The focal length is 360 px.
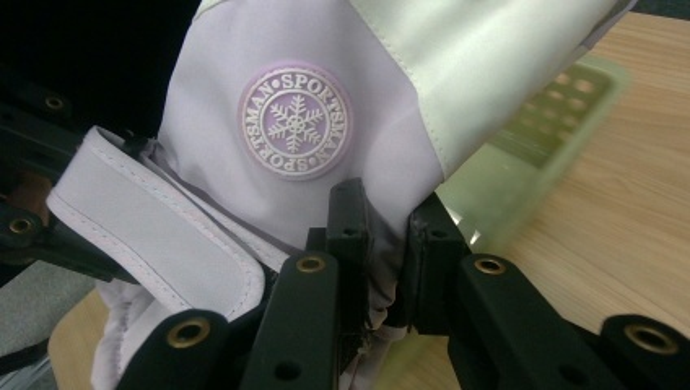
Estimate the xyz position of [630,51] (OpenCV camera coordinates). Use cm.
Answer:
(25.6, -12.9, 31.5)

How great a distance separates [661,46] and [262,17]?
1.248 ft

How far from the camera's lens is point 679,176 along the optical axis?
246mm

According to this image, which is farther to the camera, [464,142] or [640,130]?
[640,130]

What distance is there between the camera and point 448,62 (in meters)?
0.083

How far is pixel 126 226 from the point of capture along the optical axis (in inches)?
4.07

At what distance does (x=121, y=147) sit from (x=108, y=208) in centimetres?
2.2

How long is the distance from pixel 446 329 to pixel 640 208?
0.243 metres

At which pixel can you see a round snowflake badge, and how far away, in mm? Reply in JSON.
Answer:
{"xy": [295, 122], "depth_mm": 89}

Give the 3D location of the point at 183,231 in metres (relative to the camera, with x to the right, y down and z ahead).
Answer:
(-0.043, 0.010, 0.094)

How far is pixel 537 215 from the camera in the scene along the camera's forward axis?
26.0 cm

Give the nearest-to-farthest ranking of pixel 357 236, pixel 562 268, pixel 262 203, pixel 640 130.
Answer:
1. pixel 357 236
2. pixel 262 203
3. pixel 562 268
4. pixel 640 130

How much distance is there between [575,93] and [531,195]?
10.1 centimetres

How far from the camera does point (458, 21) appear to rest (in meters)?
0.083

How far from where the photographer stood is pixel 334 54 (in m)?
0.087

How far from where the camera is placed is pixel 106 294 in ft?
0.456

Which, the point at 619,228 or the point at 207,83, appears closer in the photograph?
the point at 207,83

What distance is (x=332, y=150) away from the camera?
0.091 m
